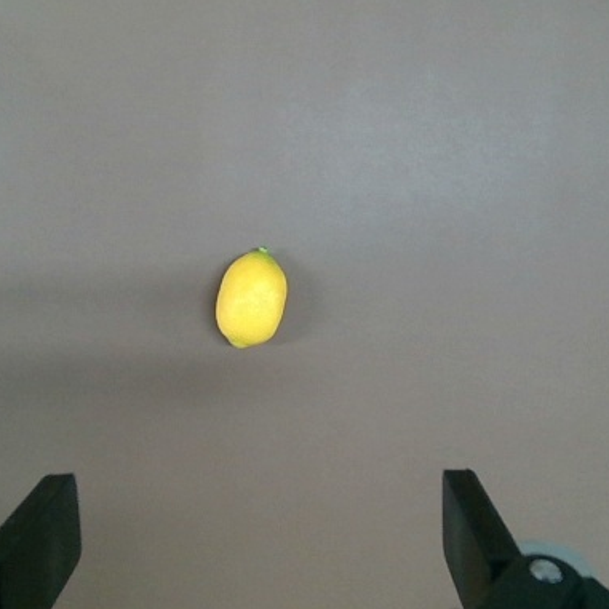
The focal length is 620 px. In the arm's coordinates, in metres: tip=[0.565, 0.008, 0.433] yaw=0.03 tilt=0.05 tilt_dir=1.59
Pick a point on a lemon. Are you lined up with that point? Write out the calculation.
Lemon: at (254, 288)
Spot straight below the gripper: (286, 294)
Offset right in the image ~ -0.027 m
Offset up in the image ~ 0.008 m
Image right, in the arm's axes = (cos(yaw), sin(yaw)) = (cos(0.03), sin(0.03)) = (1.000, 0.030)
Image up, in the arm's axes = (-sin(yaw), cos(yaw)) = (-0.030, 1.000)
Move = offset right * image right + offset up * image up = -0.027 * (1.000, 0.030) + 0.008 * (-0.030, 1.000) = (-0.027, 0.007) m
New position = tip + move = (0.565, 0.008) + (-0.027, 0.007) = (0.538, 0.015) m
Length of the move = sqrt((-0.027)**2 + 0.007**2) = 0.028 m
Lined up (within 0.02 m)? 0.028 >= 0.02, so no
